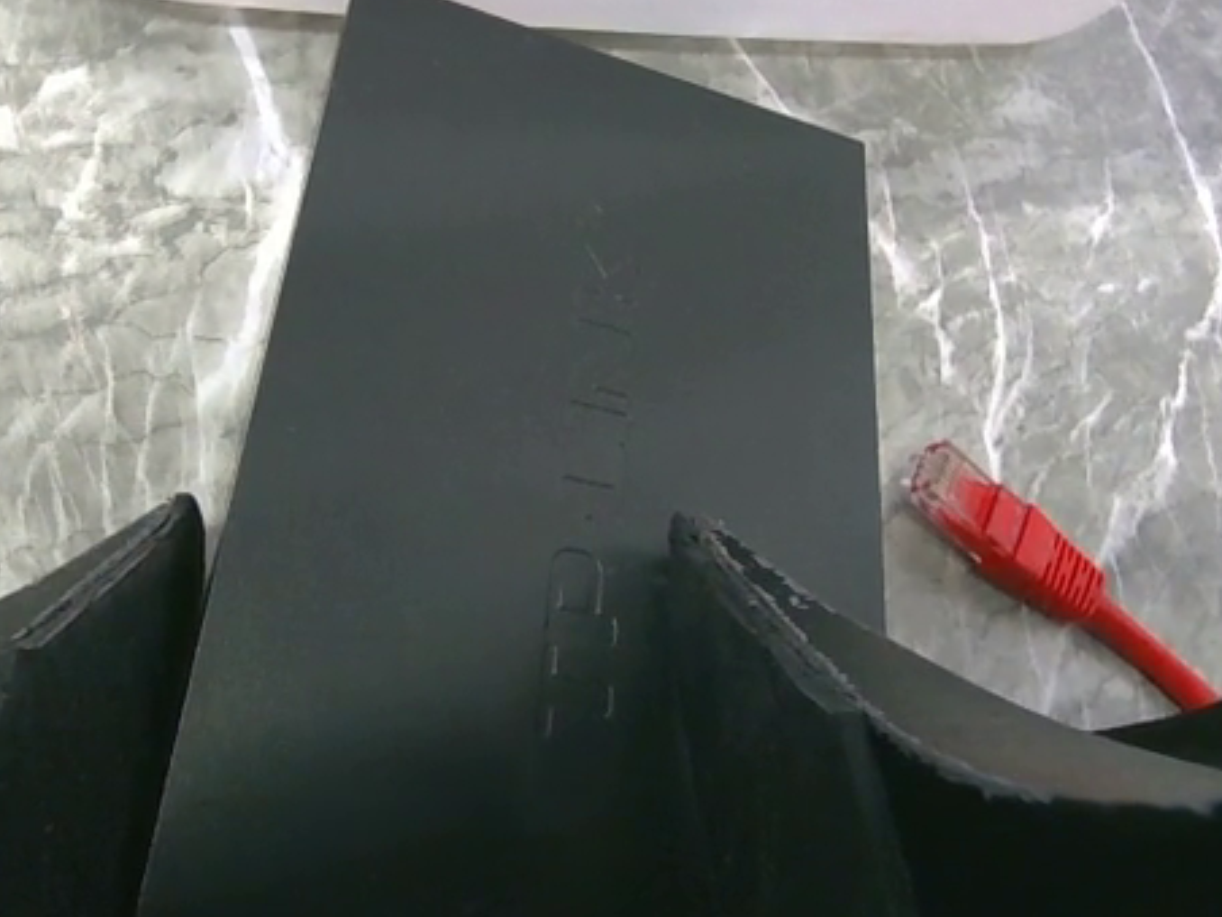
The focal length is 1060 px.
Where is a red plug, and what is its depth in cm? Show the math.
Location: (1004, 534)
Opposite edges: (1039, 607), (1086, 558)
Apparent span = √((1086 − 1039)² + (607 − 558)²) = 68 px
Actual span ≈ 1.3 cm
Depth = focal length × actual span / apparent span = 1060 × 1.3 / 68 = 20.3 cm
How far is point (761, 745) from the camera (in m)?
0.103
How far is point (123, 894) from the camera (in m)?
0.115
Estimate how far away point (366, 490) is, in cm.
14.0
